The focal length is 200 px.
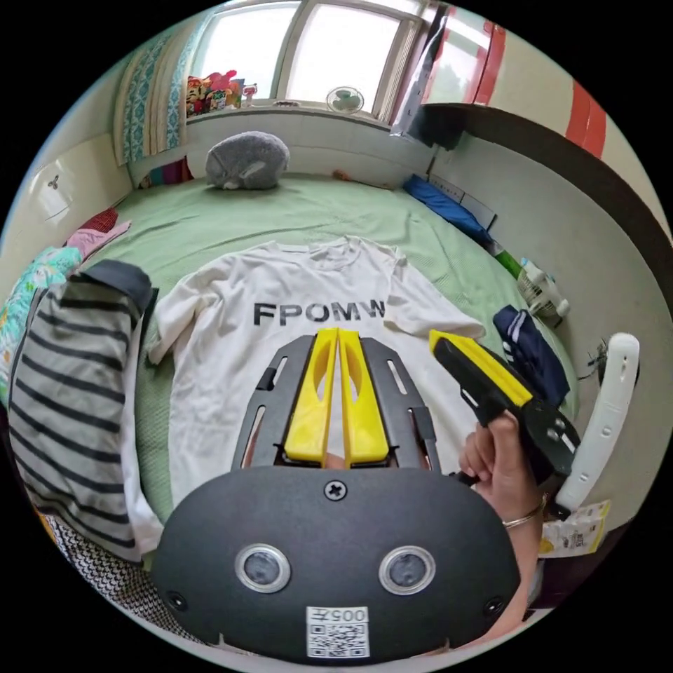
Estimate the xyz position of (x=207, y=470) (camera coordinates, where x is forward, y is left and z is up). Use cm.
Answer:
(18.8, 17.2, -16.5)

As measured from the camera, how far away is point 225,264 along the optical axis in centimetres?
34.1

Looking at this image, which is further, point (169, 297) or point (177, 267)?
point (177, 267)

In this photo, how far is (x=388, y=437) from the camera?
0.068m

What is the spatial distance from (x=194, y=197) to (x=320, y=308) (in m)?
0.935

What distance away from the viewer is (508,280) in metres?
0.657

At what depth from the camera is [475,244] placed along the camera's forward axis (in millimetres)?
803

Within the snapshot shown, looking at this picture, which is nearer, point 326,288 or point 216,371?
point 216,371

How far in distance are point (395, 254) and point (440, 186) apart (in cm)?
122.4

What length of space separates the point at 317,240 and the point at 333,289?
20.8cm

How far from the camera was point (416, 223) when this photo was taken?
73.3 centimetres

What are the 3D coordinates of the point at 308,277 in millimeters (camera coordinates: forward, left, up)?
(384, 64, 132)

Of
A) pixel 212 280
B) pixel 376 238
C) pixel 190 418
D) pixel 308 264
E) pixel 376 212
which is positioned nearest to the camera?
pixel 190 418

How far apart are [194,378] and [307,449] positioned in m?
0.271

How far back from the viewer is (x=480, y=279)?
573 mm

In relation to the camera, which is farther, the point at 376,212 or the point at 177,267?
the point at 376,212

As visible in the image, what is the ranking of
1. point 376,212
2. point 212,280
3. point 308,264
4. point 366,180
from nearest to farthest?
point 212,280 < point 308,264 < point 376,212 < point 366,180

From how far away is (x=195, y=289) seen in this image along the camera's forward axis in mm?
313

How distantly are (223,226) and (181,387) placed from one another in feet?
1.647

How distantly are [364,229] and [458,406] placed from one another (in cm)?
58.5

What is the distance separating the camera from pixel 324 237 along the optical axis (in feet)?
1.683

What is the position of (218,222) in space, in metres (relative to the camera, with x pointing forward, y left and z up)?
(0.490, 0.391, 0.385)

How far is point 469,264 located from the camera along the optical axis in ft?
2.016
